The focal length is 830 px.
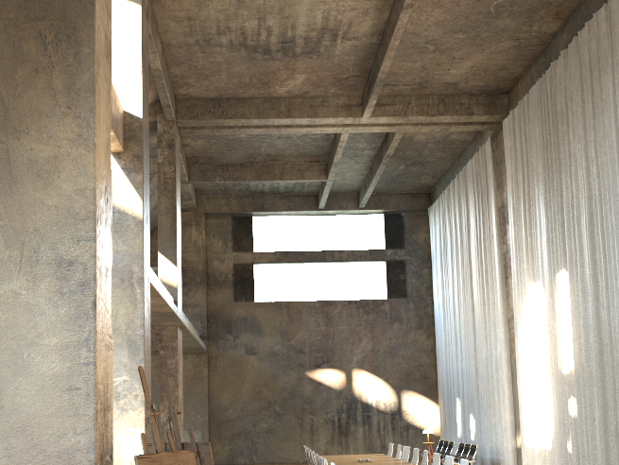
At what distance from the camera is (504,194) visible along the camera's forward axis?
69.8ft

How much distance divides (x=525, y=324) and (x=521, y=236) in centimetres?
204

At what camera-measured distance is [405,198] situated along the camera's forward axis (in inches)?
1173

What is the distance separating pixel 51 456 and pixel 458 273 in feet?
68.9

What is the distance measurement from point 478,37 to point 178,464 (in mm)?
14271

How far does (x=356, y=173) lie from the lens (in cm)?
2727

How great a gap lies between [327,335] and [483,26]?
1417cm

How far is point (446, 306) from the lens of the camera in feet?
87.6

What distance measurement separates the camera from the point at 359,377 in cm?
2866

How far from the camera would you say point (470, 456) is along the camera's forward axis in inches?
806

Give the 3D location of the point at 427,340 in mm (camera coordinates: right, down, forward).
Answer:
(4148, 3809, 29101)

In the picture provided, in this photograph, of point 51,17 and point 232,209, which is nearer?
point 51,17

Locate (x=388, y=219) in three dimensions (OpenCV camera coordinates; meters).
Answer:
(2.82, -0.43, 29.94)

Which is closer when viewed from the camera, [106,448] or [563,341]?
[106,448]

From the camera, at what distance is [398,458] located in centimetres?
1686

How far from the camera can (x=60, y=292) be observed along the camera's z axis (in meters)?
5.22

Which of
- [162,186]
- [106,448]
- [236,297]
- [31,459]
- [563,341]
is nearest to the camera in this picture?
[31,459]

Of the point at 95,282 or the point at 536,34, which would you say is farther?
the point at 536,34

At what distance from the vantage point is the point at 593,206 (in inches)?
609

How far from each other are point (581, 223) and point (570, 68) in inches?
120

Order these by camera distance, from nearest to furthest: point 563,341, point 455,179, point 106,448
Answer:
point 106,448 → point 563,341 → point 455,179

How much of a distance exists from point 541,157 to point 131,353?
1019cm

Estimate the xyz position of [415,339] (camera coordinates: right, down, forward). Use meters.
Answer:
(3.71, 3.77, 29.07)
